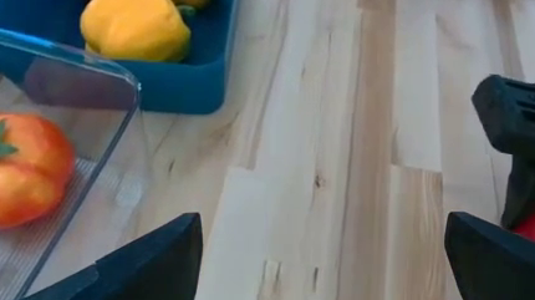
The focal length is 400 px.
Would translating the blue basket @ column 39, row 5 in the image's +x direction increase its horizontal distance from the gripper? No.
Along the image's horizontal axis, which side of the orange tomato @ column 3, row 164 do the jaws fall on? Right.
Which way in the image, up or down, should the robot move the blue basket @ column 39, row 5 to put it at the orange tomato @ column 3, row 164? Down.
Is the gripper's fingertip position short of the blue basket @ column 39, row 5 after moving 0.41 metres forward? No.
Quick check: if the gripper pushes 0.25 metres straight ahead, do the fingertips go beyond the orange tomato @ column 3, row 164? Yes.
